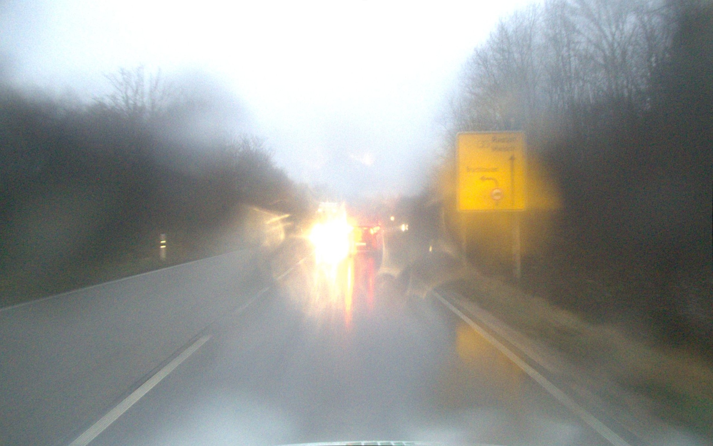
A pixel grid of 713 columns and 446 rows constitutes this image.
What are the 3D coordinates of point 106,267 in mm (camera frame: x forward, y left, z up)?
(18366, 7826, -1390)

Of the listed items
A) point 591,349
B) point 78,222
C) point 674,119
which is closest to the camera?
point 591,349

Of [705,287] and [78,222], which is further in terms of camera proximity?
[78,222]

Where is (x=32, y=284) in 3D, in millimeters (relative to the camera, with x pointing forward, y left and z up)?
(14300, 7872, -1477)

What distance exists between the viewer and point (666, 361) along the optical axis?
7132 mm

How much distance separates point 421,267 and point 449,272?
1.04m

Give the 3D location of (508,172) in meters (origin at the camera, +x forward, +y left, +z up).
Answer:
(19.68, -4.81, 1.48)

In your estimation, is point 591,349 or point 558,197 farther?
point 558,197

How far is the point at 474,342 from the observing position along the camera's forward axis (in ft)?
64.7

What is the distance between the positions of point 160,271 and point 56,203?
22.9 feet

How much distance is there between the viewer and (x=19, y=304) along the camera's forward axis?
10483 mm

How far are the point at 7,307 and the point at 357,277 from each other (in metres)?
19.7

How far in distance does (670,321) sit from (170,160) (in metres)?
29.9

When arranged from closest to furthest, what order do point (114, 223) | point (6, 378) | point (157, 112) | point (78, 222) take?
point (6, 378) < point (78, 222) < point (114, 223) < point (157, 112)

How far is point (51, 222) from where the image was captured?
73.6ft

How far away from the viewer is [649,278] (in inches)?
556

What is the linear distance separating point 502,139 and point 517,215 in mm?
2406

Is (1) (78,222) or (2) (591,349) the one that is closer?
(2) (591,349)

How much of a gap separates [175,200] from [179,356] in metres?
31.8

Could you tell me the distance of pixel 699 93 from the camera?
40.1 feet

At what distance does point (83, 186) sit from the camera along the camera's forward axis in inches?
975

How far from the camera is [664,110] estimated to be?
1305 cm

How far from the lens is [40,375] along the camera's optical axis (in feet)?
19.5
